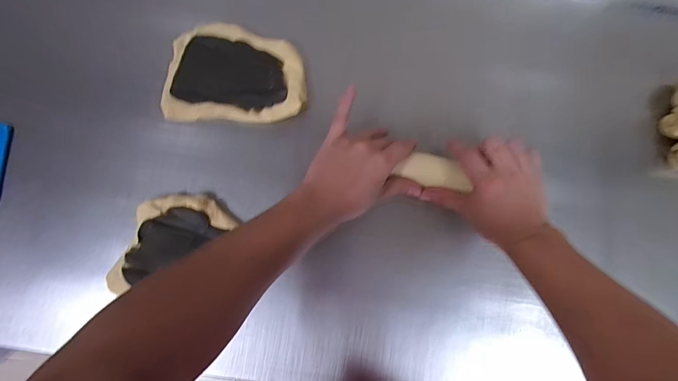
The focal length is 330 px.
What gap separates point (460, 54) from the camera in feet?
1.672

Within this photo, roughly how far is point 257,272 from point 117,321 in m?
0.106

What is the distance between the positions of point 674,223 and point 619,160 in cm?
11.4

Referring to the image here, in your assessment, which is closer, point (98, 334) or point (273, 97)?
point (98, 334)

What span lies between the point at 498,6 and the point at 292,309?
1.760ft

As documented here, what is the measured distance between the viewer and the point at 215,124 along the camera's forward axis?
1.456 ft

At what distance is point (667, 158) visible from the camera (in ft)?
1.569

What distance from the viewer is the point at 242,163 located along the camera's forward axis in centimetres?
45.5

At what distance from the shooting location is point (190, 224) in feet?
1.414

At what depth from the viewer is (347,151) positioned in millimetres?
375

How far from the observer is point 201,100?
44.9 centimetres

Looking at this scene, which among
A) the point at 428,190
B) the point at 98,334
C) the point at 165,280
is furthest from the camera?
the point at 428,190

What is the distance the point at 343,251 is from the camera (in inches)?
17.43

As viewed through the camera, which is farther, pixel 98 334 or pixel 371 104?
pixel 371 104

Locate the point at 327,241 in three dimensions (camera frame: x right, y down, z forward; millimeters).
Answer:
(-15, 68, 436)

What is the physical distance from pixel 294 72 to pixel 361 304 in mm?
328

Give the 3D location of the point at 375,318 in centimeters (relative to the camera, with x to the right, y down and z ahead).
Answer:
(4.8, 17.2, 44.3)

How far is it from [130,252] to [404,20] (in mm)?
510

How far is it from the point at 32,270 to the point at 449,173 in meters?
0.593

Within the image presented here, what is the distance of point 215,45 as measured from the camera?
1.511 feet

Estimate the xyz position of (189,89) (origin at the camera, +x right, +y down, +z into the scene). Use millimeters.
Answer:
(-204, -138, 451)

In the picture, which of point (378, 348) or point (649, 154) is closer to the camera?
point (378, 348)

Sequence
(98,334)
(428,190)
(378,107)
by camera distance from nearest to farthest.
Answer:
1. (98,334)
2. (428,190)
3. (378,107)
